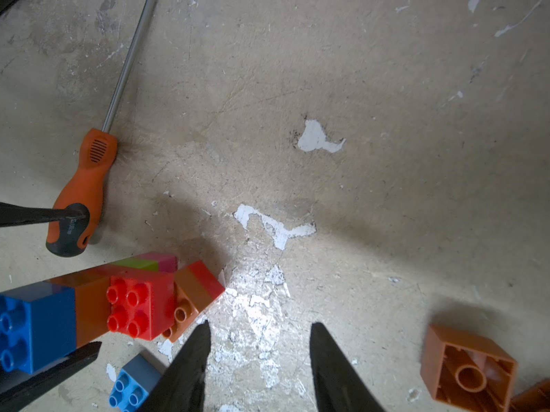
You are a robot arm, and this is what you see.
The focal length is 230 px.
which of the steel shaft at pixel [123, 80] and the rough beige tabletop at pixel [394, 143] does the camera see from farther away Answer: steel shaft
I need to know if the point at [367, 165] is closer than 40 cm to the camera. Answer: yes
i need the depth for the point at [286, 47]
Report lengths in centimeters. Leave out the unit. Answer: 17
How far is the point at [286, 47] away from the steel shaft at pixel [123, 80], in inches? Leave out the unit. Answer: 6
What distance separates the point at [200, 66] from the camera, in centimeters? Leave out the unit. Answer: 18
